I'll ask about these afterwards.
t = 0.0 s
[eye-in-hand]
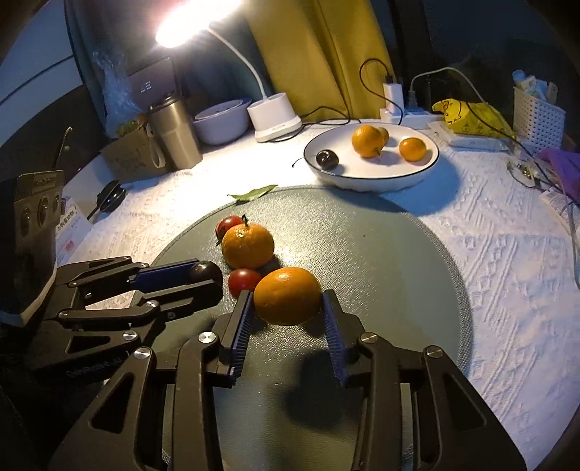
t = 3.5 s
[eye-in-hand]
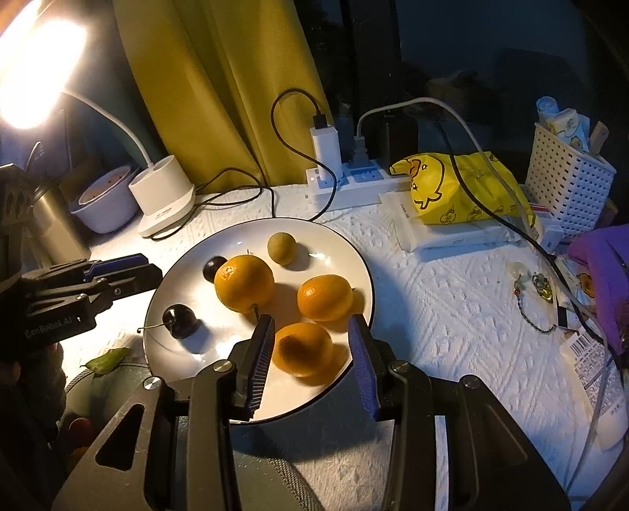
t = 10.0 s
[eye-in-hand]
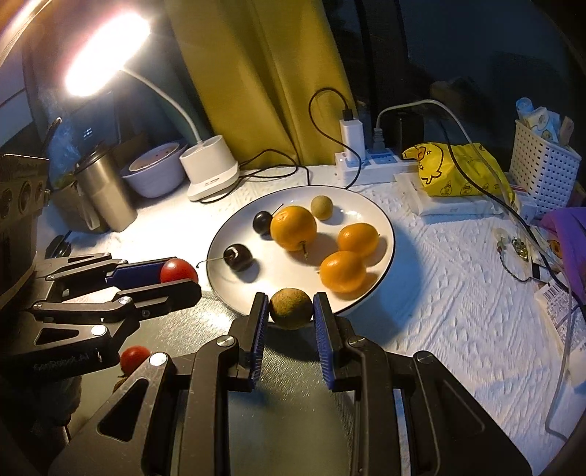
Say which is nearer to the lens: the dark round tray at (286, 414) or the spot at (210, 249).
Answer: the dark round tray at (286, 414)
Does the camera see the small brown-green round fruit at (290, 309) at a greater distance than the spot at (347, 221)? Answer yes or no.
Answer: no
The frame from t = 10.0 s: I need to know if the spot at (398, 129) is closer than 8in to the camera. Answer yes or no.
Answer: no
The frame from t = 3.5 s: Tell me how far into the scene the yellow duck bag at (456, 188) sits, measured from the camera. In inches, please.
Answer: 6.6in
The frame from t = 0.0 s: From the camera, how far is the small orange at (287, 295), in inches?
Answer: 4.2in
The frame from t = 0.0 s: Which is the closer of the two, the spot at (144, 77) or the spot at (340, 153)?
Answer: the spot at (340, 153)
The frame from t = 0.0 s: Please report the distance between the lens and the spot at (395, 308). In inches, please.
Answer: 5.3in
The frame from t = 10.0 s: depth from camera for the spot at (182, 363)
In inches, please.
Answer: 2.6in
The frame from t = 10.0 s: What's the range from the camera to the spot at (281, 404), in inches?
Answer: 4.9in
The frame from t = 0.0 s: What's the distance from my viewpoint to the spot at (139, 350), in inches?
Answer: 2.5in
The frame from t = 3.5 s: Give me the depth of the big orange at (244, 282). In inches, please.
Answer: 6.2in
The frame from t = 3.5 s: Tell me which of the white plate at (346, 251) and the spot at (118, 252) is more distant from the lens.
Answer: the spot at (118, 252)
